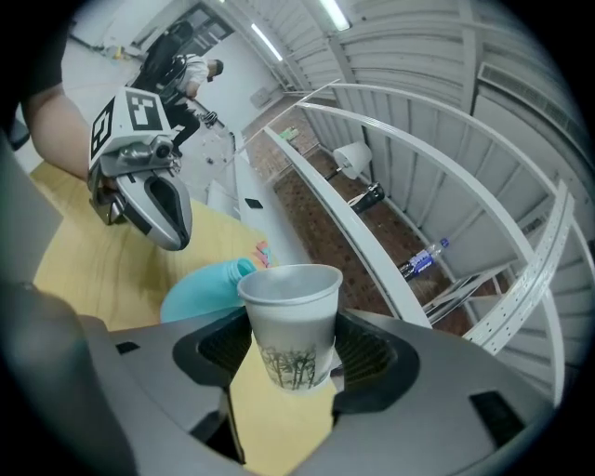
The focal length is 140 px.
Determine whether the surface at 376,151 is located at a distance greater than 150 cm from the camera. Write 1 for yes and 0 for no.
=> 0
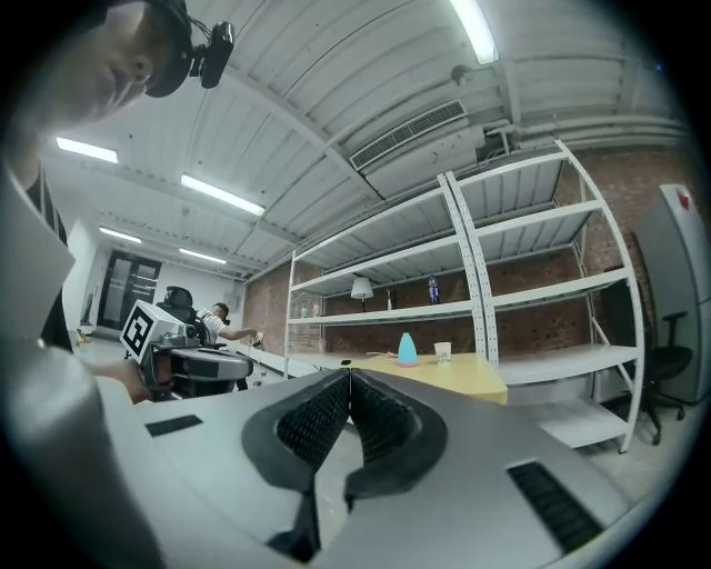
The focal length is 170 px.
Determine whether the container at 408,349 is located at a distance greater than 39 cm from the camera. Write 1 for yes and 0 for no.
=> 1
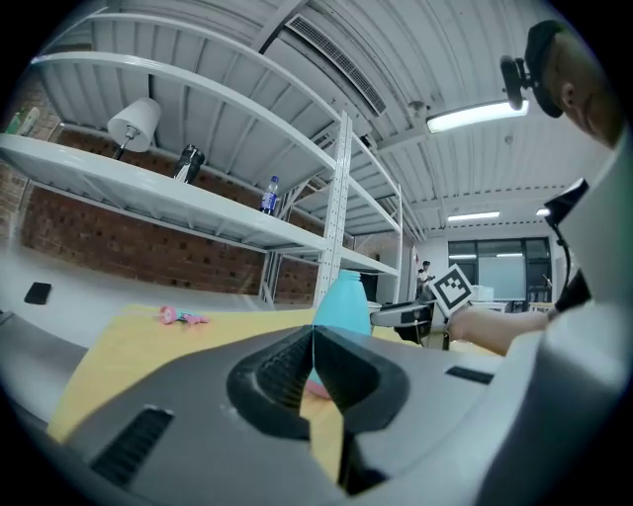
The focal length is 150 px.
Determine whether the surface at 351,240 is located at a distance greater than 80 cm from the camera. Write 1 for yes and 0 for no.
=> 1
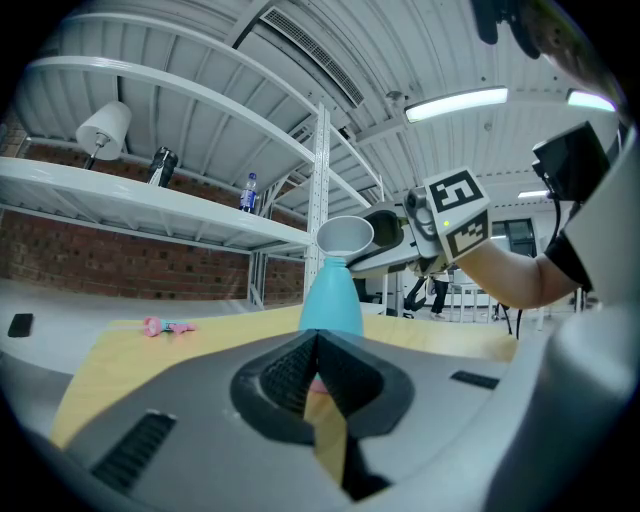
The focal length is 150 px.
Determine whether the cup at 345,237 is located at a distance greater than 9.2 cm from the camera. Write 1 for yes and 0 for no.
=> 1
